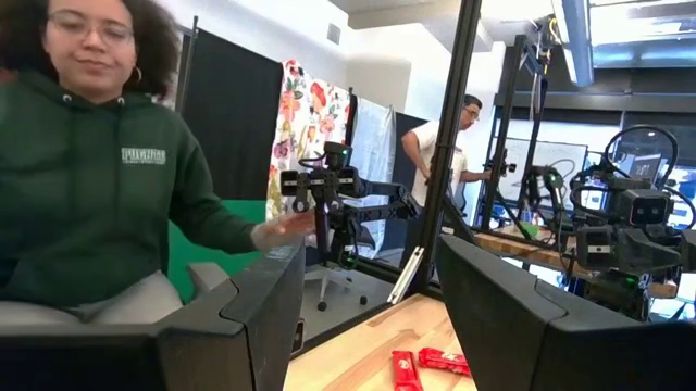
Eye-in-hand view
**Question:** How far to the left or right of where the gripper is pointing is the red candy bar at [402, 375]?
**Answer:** 6.5 cm right.

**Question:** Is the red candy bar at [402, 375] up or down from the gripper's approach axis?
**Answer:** Down.

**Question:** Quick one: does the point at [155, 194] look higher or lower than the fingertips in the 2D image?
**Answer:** Higher.

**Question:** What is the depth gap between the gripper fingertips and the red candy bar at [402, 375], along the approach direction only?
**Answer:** Around 26.3 cm.

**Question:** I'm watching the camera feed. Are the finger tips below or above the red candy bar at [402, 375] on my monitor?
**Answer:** Above.

